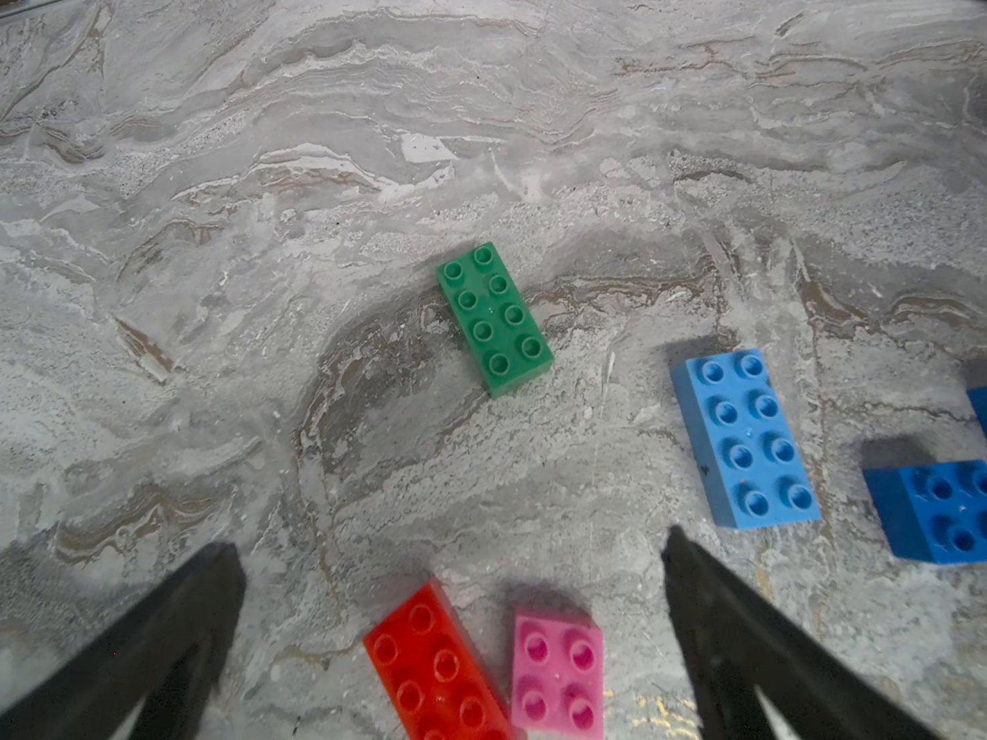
Q1. If the photo were rotated 180 degrees, which side of the pink lego brick seen at (558, 643) would the long blue brick seen at (743, 443) be on, left or right?
(a) right
(b) left
A1. b

Q2. With the photo rotated by one half turn, is the long blue brick seen at (743, 443) to the left or right of the pink lego brick seen at (558, 643)?
(a) left
(b) right
A2. a

